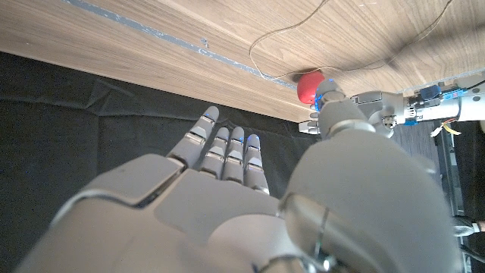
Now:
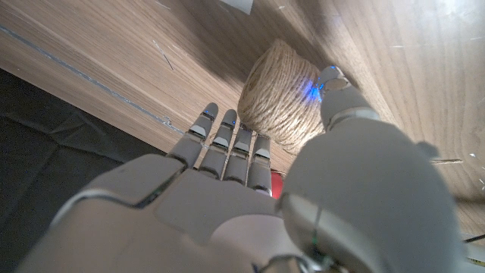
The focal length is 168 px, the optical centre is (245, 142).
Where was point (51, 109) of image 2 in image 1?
[74, 84]
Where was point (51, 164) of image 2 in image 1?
[104, 135]
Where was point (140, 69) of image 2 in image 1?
out of view
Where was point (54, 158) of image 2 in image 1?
[103, 129]
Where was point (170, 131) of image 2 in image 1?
[204, 61]
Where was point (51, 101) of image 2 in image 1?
[69, 76]
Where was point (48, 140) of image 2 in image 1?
[89, 114]
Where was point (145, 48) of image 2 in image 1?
out of view
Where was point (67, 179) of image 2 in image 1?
[123, 144]
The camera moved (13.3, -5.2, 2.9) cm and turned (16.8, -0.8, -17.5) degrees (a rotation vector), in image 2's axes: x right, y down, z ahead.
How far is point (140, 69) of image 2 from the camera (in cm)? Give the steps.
Same point in image 1: out of view, so can't triangulate
Depth by eye ≈ 24.4 cm
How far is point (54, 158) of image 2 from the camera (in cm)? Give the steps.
Same point in image 1: (103, 129)
Lens distortion: small
Without the rotation = (103, 129) rotated by (-16.8, 0.8, 17.5) degrees = (112, 137)
Shift in x = 112 - 54 = 58 px
Pixels from centre = 112 - 245 = -133 px
Depth = (focal length · move right - pixels from centre · move ahead) / shift = (168 · 13.3 - (-133) · 2.9) / 58 = (2234.4 - (-385.7)) / 58 = 2620.1 / 58 = 45.2 cm
